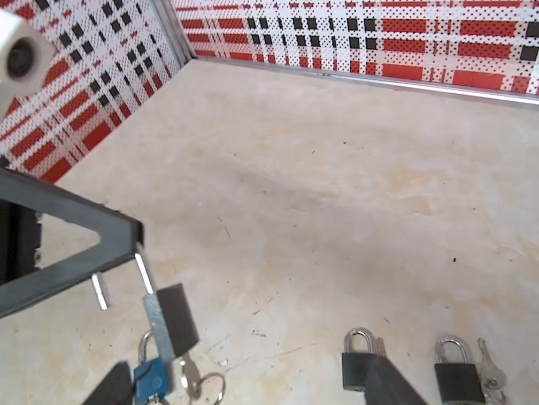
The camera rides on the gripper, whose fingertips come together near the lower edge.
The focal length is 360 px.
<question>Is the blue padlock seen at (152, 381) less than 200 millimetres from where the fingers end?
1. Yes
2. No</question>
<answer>2</answer>
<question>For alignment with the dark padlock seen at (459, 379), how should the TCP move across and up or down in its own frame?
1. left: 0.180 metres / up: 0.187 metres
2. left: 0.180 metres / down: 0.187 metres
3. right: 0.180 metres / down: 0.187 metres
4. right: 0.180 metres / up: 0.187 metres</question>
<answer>3</answer>
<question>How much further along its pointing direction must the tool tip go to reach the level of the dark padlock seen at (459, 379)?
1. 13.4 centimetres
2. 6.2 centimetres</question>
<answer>1</answer>
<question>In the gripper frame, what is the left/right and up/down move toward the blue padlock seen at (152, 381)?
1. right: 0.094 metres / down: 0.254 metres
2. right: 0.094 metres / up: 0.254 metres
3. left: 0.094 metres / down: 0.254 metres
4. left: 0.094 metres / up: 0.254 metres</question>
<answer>3</answer>
